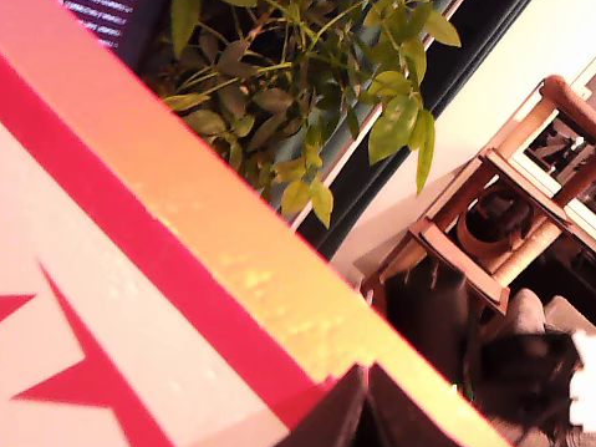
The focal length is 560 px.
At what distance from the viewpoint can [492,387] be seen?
38.9cm

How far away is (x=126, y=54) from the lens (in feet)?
1.666

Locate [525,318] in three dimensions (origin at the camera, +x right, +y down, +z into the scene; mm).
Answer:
(171, 71, 407)

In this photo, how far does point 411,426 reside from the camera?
9.5 centimetres

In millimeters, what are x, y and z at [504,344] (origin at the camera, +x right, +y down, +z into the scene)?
(148, 87, 389)

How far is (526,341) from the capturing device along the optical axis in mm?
382

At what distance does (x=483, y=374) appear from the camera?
0.392 meters

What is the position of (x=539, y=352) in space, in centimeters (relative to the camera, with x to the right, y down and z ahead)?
(16.8, 9.0, 37.5)

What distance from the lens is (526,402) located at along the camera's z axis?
1.258 ft

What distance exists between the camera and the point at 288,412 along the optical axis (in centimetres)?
12.5

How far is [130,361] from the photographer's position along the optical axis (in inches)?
5.03

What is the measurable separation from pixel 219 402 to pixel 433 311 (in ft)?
0.935

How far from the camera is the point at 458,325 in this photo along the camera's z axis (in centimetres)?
38.5
